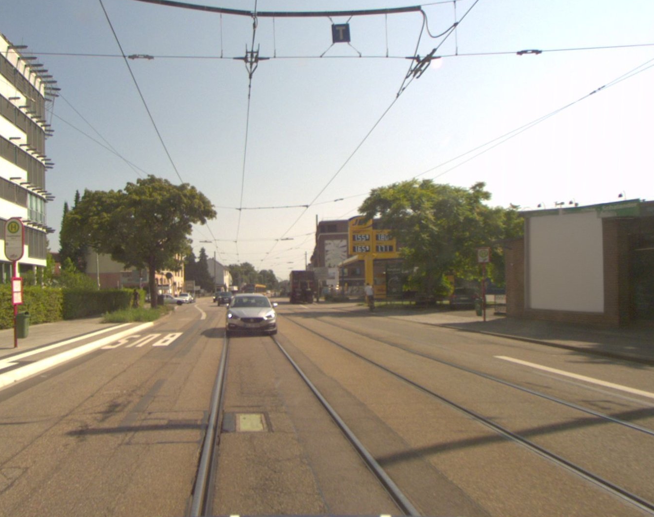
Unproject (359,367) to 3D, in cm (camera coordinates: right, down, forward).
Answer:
(58, 227, 949)

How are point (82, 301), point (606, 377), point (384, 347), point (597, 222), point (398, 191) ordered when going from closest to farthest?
point (606, 377), point (384, 347), point (597, 222), point (82, 301), point (398, 191)

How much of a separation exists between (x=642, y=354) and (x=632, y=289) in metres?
5.14

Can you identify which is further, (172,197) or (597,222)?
(172,197)

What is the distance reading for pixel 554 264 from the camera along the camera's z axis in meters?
19.5

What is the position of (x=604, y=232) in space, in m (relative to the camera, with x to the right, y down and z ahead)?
(8.48, -0.74, 16.49)

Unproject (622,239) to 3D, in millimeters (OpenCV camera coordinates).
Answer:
(8767, -477, 16083)

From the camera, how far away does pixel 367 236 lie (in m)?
41.7

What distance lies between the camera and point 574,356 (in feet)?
38.3

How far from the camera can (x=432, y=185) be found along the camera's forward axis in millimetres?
34689

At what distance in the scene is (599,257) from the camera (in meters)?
16.7

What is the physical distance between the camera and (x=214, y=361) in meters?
9.89

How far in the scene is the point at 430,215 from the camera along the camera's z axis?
28.8 metres

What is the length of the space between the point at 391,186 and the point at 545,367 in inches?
996

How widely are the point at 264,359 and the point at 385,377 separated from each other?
3.08 m

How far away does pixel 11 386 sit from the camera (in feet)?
23.5

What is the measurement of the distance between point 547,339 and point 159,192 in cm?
2207

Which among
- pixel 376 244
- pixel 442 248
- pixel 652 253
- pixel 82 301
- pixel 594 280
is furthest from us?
pixel 376 244

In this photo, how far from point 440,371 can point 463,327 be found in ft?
33.4

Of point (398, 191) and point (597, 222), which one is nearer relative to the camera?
point (597, 222)

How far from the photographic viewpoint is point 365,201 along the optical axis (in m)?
34.8

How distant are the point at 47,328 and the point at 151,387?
46.3 feet

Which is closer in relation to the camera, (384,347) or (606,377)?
(606,377)
